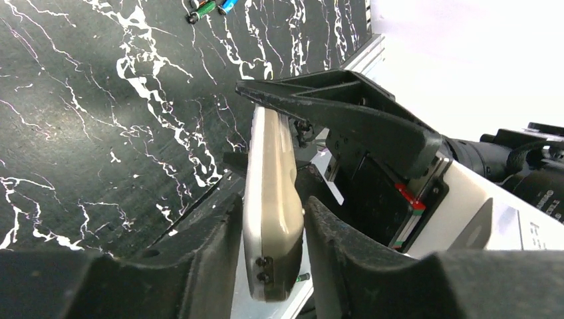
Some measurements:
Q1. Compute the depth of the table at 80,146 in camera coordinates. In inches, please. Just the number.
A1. 11.4

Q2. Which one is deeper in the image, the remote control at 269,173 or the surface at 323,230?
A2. remote control at 269,173

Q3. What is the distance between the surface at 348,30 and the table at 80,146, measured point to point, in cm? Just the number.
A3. 54.6

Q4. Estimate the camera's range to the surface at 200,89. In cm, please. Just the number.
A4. 37.8

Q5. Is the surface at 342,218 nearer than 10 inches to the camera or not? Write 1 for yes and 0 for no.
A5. 1

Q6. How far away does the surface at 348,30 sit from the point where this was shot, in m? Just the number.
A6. 0.611

